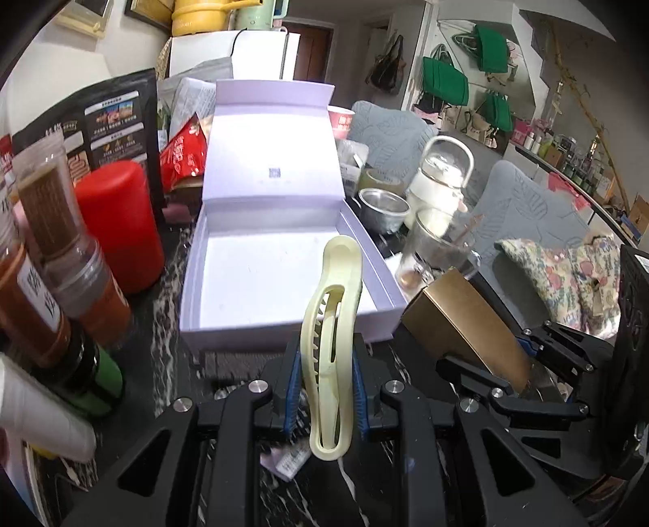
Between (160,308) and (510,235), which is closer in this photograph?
(160,308)

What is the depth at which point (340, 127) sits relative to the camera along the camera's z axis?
48.6cm

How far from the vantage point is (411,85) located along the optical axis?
4.662ft

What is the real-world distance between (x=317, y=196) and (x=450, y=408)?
1.150ft

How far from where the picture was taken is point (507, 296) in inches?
18.53

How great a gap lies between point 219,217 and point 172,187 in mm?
103

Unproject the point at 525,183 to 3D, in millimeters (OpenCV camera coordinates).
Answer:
(521, -235, 449)

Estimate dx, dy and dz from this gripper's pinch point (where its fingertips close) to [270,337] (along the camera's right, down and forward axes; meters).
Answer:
(-0.047, 0.022, 0.084)

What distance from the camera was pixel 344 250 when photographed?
130 millimetres

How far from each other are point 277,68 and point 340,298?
1035 millimetres

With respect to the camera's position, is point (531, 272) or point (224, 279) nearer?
point (224, 279)

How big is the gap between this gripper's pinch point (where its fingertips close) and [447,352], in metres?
0.084

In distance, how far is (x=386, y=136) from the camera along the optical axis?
721 mm

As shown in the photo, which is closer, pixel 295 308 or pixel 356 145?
pixel 295 308

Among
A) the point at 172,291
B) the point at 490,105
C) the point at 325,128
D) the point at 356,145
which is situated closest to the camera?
the point at 172,291

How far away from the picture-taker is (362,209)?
415 mm

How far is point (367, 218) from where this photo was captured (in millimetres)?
415

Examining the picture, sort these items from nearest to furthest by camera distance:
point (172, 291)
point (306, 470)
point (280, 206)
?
point (306, 470) → point (172, 291) → point (280, 206)

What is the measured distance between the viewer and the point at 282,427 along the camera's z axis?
6.5 cm

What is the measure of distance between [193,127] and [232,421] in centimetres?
46.8

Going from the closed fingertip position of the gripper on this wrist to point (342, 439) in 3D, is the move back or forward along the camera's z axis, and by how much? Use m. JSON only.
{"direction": "back", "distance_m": 0.036}

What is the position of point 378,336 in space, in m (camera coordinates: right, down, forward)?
(0.062, 0.070, 0.270)

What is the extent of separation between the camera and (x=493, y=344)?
131mm

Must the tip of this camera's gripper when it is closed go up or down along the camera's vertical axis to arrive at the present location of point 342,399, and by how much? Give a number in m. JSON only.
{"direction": "down", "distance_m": 0.020}

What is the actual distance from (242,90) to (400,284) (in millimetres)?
434

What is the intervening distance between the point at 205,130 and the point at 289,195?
20.0 cm

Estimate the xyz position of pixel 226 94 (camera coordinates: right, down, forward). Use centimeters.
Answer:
(-17.9, -33.3, 34.5)
